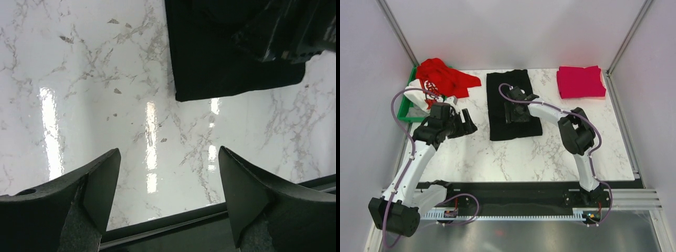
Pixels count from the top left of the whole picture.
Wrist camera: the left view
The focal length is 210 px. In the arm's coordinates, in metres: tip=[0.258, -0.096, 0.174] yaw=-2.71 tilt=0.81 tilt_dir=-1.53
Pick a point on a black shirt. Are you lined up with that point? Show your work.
Black shirt: at (220, 63)
Where the gripper would land, going straight down: (127, 124)
Error right in the image ≈ 0.154 m
Error up in the image ≈ 0.094 m
Image right, in the arm's axes = (cos(yaw), sin(yaw)) = (cos(-2.71), sin(-2.71)) = (-0.908, -0.418)
Image up, in the arm's axes = (-sin(yaw), cos(yaw)) = (0.418, -0.908)
Move = error right × image right + error up × image up = 0.154 × (-0.908, -0.418) + 0.094 × (0.418, -0.908) = (-0.101, -0.150) m
New position = tip + move = (0.258, -0.096) + (-0.101, -0.150) = (0.157, -0.246) m
Distance to move = √((-0.101)² + (-0.150)²) = 0.181 m
Lined up (within 0.02 m)? 0.181 ≥ 0.02, so no
